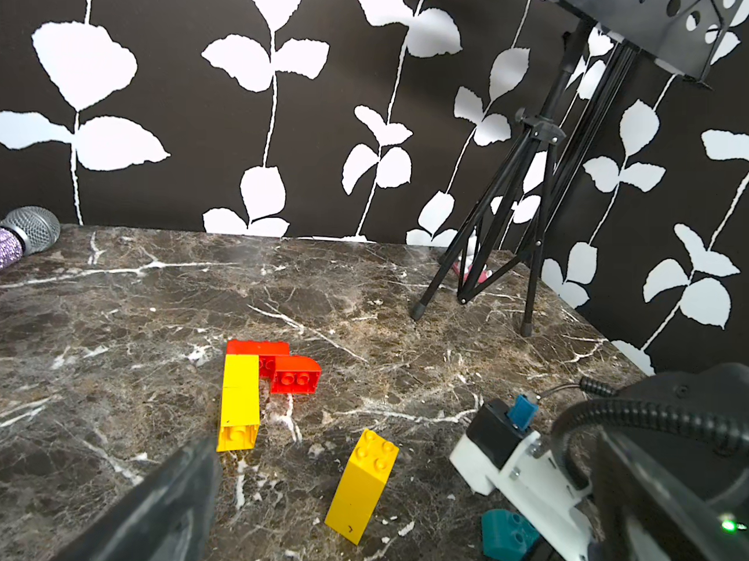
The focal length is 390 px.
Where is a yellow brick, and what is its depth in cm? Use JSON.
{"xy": [364, 478], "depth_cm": 29.0}
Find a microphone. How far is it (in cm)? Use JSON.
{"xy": [39, 230], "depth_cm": 44.0}
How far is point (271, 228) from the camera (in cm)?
69.3
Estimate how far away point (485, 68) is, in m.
0.72
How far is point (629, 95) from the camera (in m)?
0.83
